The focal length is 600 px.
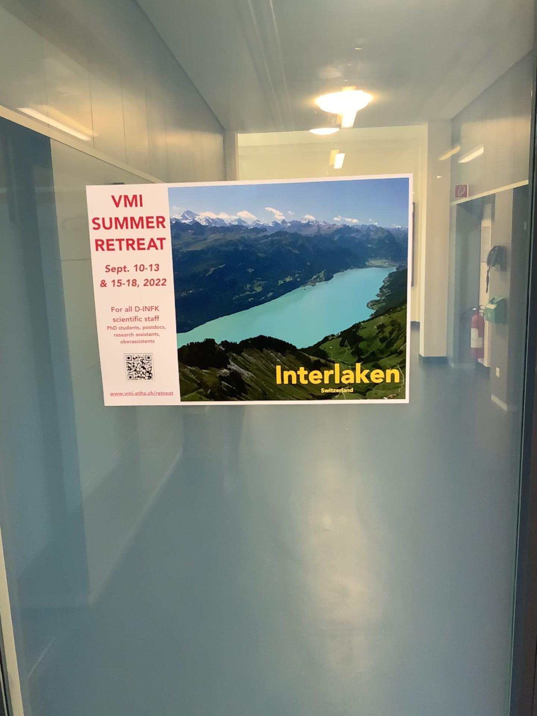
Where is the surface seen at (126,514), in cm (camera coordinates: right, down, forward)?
(-78, 90, 328)

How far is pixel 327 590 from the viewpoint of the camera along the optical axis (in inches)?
112

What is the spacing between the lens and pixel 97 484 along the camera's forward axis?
2908mm

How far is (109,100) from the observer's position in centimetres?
316

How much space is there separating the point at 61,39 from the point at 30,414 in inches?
64.2

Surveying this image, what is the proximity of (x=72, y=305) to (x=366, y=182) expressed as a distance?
2028 mm

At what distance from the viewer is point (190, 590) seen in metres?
2.88

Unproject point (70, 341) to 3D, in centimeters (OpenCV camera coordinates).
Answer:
(-85, -4, 257)

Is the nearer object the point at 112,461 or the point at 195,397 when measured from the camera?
the point at 195,397

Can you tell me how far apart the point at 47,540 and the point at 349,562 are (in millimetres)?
1499

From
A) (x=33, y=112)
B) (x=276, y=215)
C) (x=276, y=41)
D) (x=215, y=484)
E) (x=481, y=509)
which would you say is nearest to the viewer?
(x=276, y=215)

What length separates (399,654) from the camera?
7.85 ft

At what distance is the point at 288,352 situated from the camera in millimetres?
805

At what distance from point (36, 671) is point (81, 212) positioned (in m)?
1.86

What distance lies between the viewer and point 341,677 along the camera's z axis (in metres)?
2.27

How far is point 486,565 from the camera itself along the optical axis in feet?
9.90

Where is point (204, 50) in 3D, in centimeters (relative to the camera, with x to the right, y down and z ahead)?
(-48, -230, 457)

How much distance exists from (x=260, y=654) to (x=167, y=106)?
12.6 ft

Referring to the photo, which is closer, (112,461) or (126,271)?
(126,271)

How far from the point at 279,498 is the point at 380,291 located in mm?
3313

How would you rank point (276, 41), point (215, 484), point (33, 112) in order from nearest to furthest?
point (33, 112) < point (215, 484) < point (276, 41)

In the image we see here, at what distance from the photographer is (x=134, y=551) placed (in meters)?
3.26
